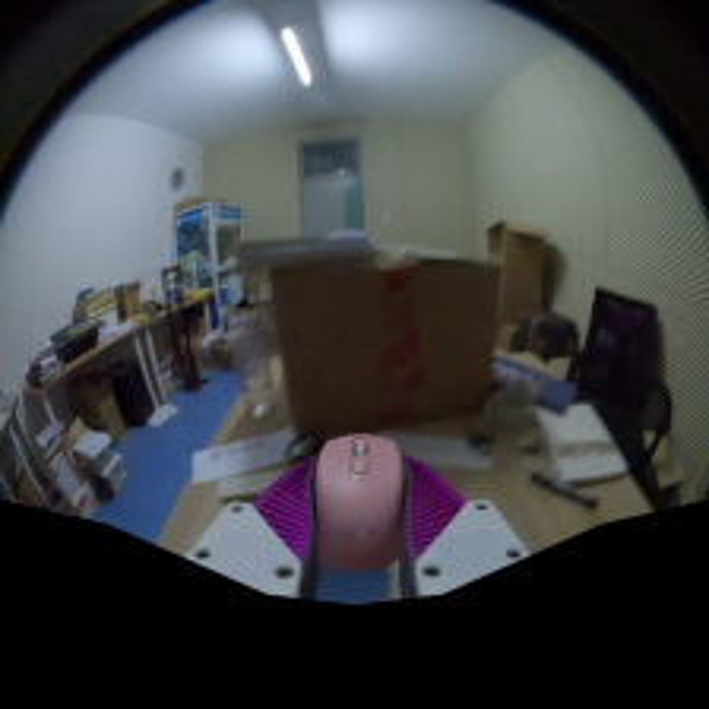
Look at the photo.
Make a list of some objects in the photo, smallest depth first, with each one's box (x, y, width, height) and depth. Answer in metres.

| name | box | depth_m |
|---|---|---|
| white paper sheet | [380, 430, 114, 38] | 0.457 |
| brown cardboard box | [272, 263, 228, 174] | 0.458 |
| white paper sheet | [193, 427, 105, 57] | 0.476 |
| clear plastic cup | [241, 358, 34, 60] | 0.559 |
| black bag | [513, 310, 66, 51] | 1.496 |
| brown cardboard box | [114, 282, 25, 41] | 1.715 |
| brown cardboard box | [487, 222, 57, 104] | 1.728 |
| brown cardboard box | [497, 326, 19, 25] | 1.919 |
| white display cabinet | [174, 203, 70, 123] | 2.767 |

